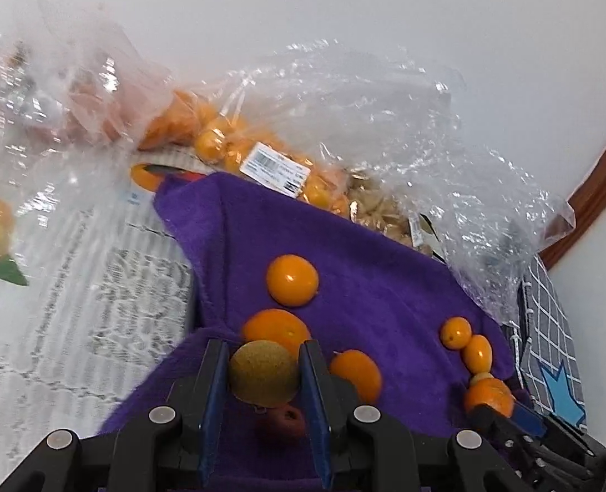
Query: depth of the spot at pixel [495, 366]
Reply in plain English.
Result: It's about 301 mm away.
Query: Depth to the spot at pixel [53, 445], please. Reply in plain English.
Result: That's 54 mm.
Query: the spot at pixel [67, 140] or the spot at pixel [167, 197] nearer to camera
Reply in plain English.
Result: That would be the spot at pixel [67, 140].
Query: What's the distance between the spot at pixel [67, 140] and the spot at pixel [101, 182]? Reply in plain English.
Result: Around 46 mm, point to point.
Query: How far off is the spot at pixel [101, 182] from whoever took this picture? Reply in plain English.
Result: I'd estimate 213 mm.
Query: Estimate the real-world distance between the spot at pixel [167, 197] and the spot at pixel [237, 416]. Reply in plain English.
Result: 152 mm or so.
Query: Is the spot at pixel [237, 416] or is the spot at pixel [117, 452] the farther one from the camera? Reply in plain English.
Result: The spot at pixel [237, 416] is the farther one.
